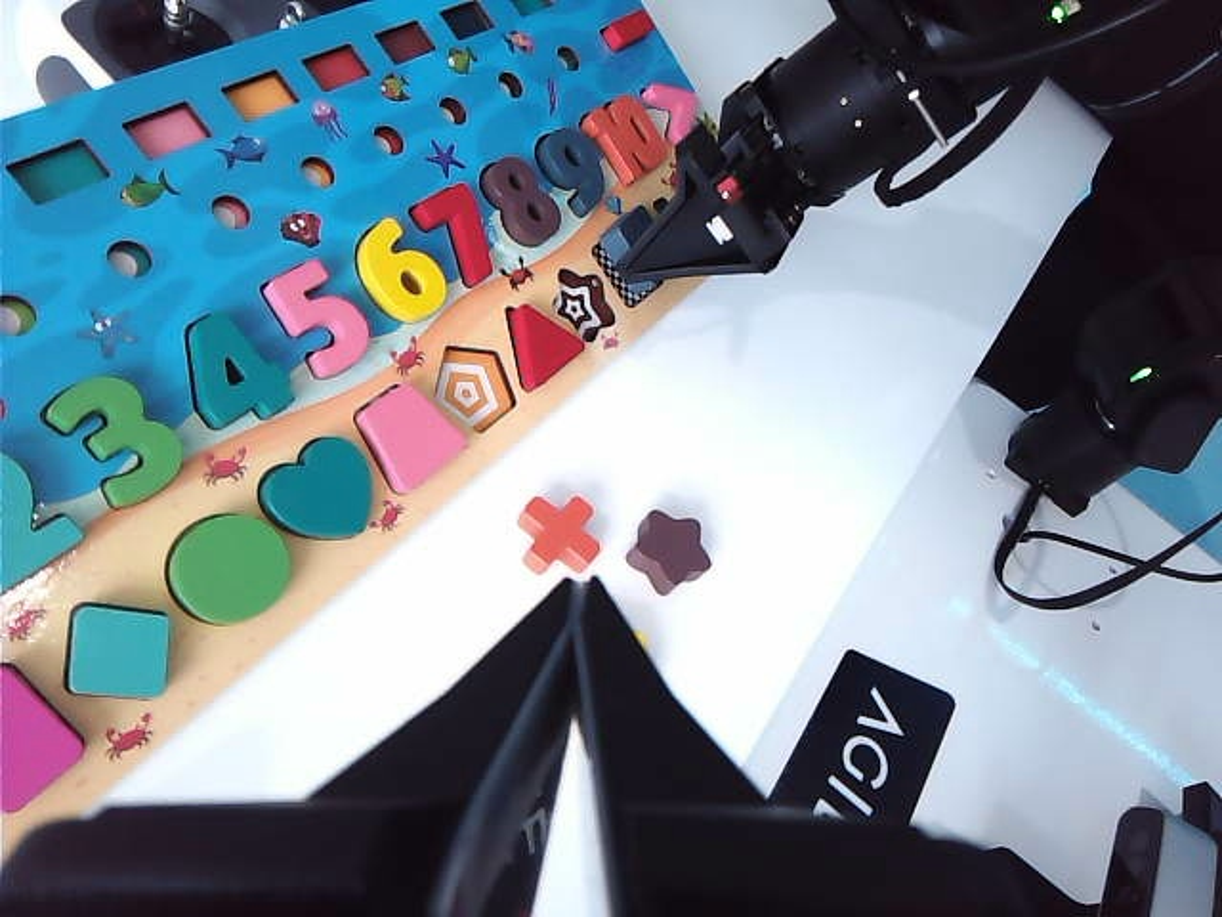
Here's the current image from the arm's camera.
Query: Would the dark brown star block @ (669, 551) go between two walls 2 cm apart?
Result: no
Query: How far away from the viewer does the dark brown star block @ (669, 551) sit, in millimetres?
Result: Around 406 mm.
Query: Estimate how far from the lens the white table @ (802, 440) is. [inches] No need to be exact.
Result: It's 20 in away.
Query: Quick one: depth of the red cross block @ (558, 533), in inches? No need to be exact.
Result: The depth is 15 in.
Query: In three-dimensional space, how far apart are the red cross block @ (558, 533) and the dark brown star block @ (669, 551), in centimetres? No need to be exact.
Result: Roughly 5 cm.
